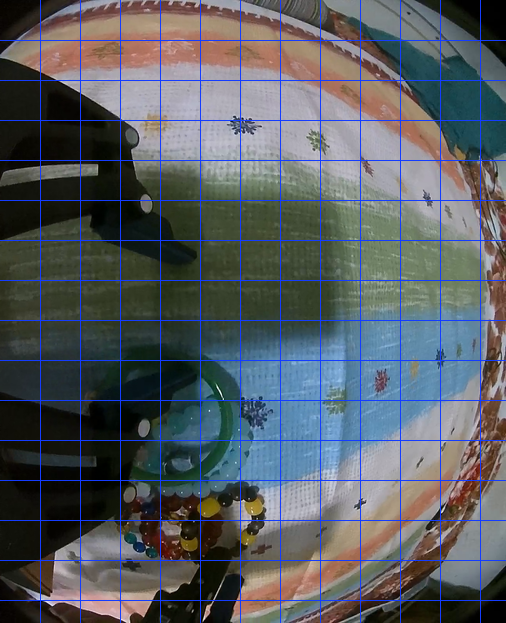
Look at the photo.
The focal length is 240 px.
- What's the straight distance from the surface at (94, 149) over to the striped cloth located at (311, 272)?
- 13.0 cm
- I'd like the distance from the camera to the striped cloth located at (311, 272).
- 14.3 cm
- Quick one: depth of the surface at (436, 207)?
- 20.7 cm
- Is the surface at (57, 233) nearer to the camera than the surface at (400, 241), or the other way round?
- the surface at (57, 233)
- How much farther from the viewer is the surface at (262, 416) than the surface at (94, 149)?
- 8.3 cm
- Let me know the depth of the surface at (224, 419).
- 12.4 cm
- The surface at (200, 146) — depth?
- 11.6 cm
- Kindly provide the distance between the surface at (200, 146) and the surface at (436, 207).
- 28.0 cm
